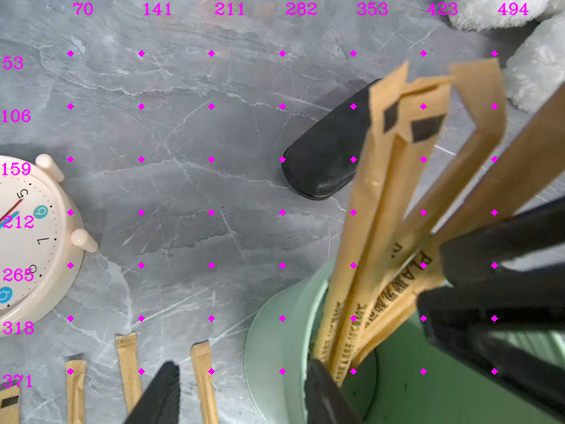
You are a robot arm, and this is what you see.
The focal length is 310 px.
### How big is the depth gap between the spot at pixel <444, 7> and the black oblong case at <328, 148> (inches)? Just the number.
5.4

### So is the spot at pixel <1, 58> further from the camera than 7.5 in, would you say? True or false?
True

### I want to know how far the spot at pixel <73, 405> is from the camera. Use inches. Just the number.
8.2

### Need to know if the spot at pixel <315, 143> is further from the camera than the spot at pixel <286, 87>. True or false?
False

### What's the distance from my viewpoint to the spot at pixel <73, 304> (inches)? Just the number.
9.0

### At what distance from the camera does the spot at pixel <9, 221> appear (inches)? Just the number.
8.3

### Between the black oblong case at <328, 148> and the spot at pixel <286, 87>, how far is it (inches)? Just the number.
3.9

